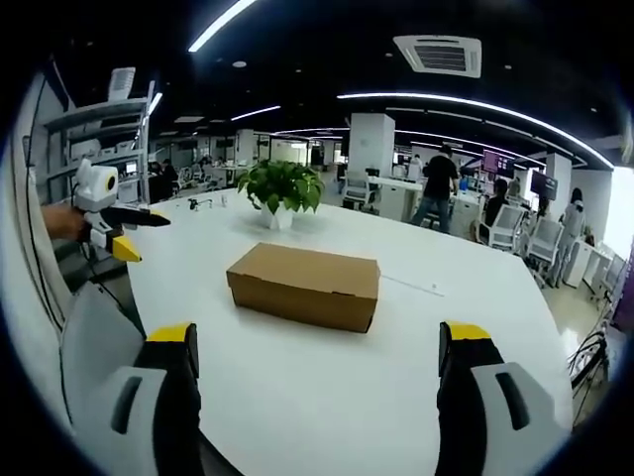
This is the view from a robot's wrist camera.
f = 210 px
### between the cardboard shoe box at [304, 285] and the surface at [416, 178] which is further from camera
the surface at [416, 178]

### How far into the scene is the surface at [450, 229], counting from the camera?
263 cm

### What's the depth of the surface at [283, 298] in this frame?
38 cm

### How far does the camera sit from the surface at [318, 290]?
36 cm

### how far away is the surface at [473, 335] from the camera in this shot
7 cm

